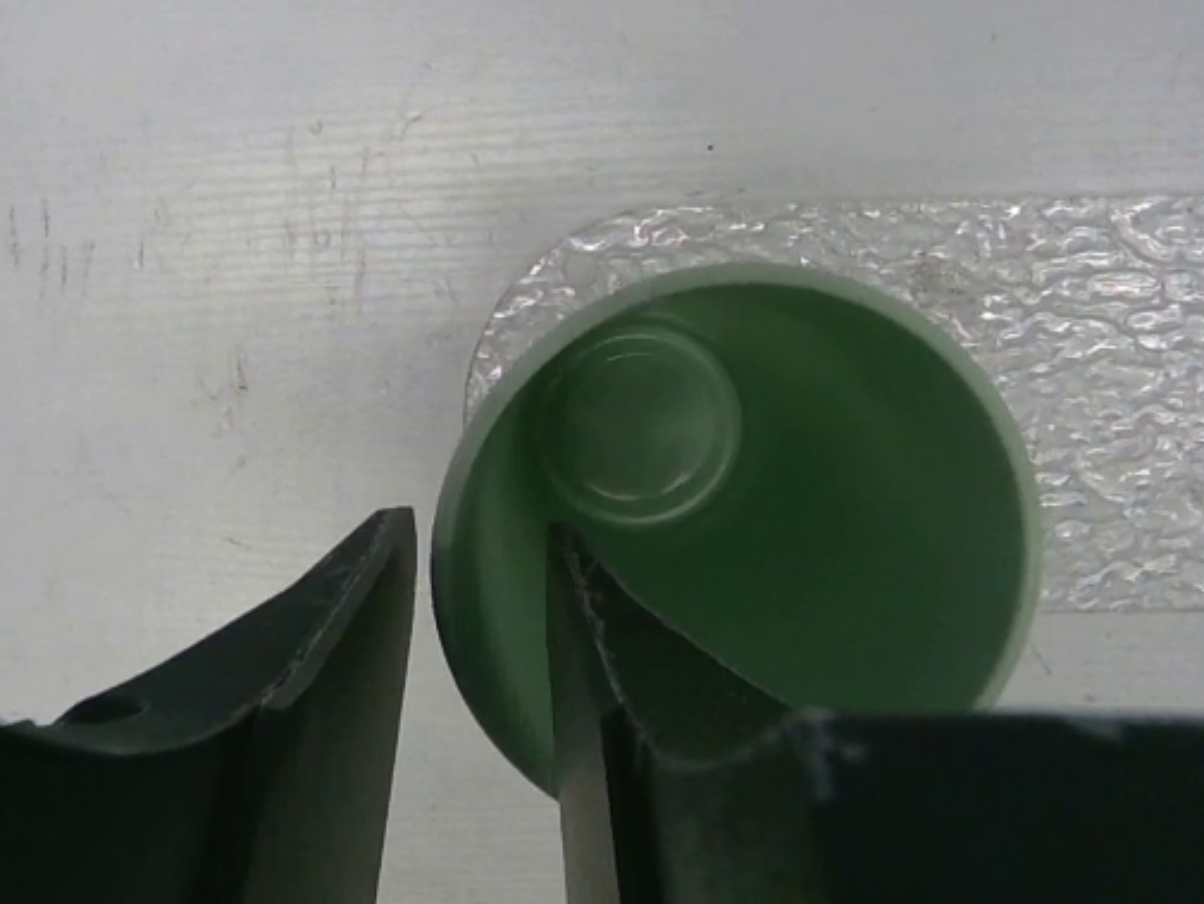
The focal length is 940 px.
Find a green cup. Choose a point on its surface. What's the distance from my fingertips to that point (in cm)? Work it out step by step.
Where the fingertips would meet: at (476, 538), depth: about 14.9 cm
Green cup: at (790, 466), depth: about 21.4 cm
Ahead = object depth - fingertip depth = 21.4 - 14.9 = 6.5 cm
Right of the fingertips: about 6.9 cm
Down from the fingertips: about -0.9 cm
Distance = sqrt(ahead^2 + right^2 + down^2) = sqrt(6.5^2 + 6.9^2 + (-0.9)^2) = 9.5 cm
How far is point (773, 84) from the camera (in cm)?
24.5
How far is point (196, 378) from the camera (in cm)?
26.4
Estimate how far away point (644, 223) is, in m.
0.252
